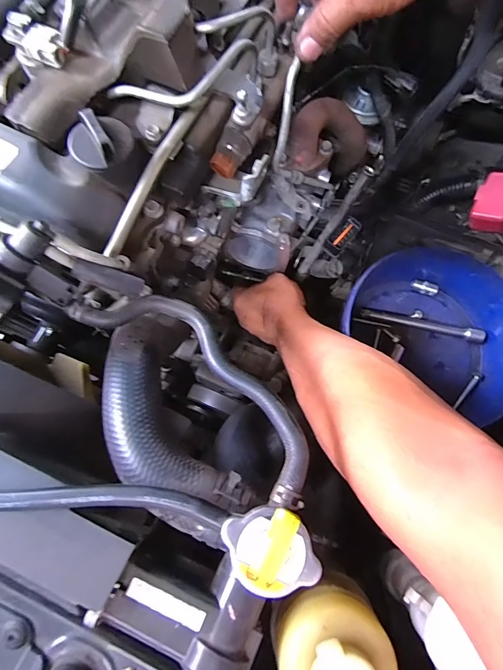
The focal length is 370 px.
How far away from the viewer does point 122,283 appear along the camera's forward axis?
0.272 metres

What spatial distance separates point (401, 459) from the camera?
0.237 m

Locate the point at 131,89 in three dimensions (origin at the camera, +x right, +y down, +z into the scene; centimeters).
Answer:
(-9.5, -19.4, 29.4)

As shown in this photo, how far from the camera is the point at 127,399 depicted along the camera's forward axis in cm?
27.1

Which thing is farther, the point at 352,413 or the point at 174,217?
the point at 174,217

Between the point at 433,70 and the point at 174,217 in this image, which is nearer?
the point at 174,217

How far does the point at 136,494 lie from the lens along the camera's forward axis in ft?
0.746

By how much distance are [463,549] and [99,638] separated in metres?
0.229

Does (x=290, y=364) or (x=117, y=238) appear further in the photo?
(x=290, y=364)

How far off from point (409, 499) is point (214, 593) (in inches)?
5.35

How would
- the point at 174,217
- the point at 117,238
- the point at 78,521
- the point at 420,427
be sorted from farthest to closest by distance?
the point at 174,217 > the point at 117,238 > the point at 420,427 > the point at 78,521

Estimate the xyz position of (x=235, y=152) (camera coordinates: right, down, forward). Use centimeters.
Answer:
(-1.4, -16.8, 34.2)

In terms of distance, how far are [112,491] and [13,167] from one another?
236 mm

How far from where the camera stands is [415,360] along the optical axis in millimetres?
466

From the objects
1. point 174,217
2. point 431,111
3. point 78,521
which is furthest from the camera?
point 431,111

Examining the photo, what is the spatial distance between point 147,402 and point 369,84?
482mm

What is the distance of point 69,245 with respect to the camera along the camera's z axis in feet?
0.837

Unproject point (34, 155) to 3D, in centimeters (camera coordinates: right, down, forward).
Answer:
(-15.9, -13.2, 27.4)

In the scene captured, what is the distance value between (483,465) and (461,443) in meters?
0.022

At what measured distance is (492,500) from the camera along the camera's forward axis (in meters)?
0.195

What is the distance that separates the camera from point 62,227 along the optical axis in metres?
0.279

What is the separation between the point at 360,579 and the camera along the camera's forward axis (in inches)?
12.49

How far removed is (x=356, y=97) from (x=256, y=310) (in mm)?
334
